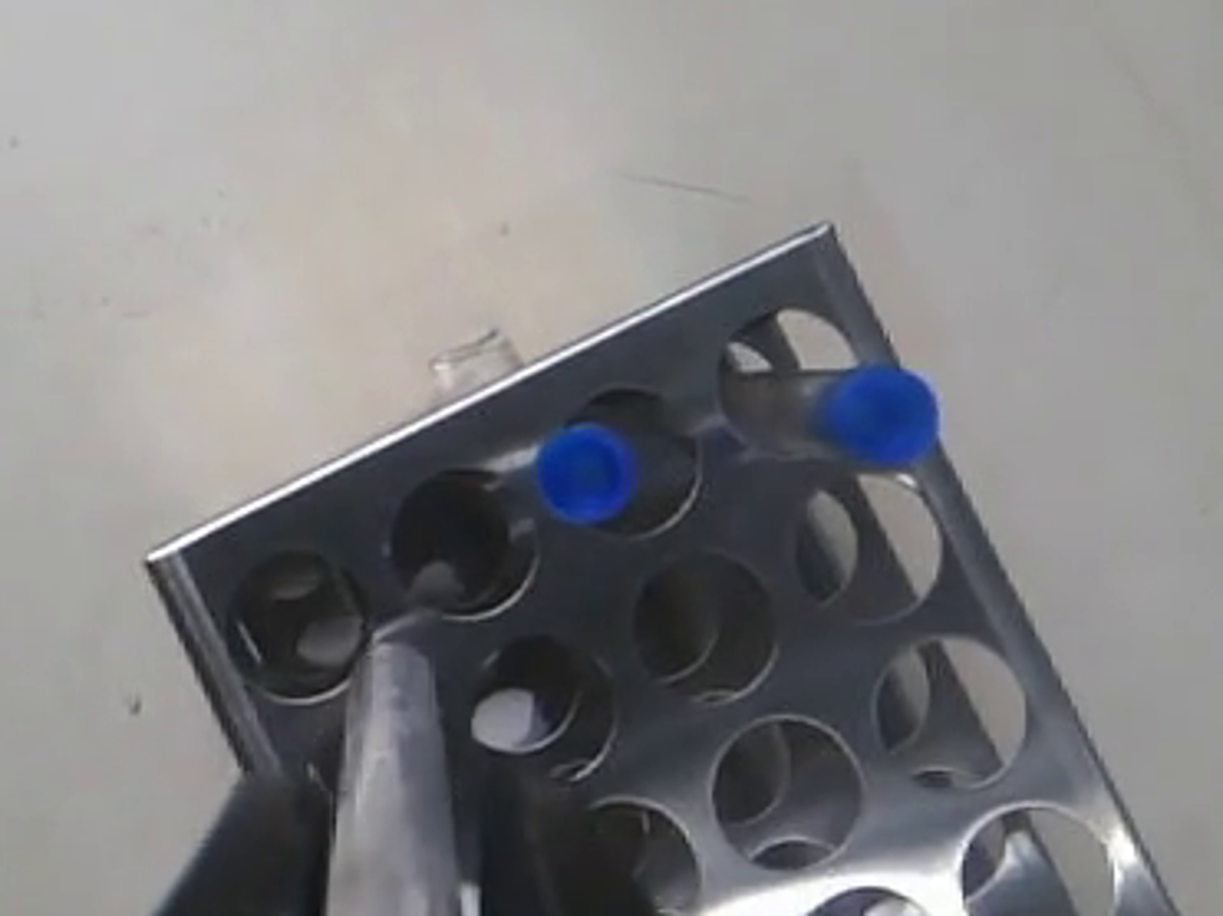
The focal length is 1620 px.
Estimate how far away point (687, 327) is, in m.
0.23
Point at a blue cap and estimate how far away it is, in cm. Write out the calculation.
Position in the image: (875, 413)
Edge pixels: (812, 416), (937, 416)
Apparent size = 937 - 812 = 125 px
True size ≈ 1.5 cm
Distance from the camera = focal length · true size / apparent size = 1620 · 1.5 / 125 = 19.4 cm
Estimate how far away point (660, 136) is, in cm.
31.9
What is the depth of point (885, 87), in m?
0.32
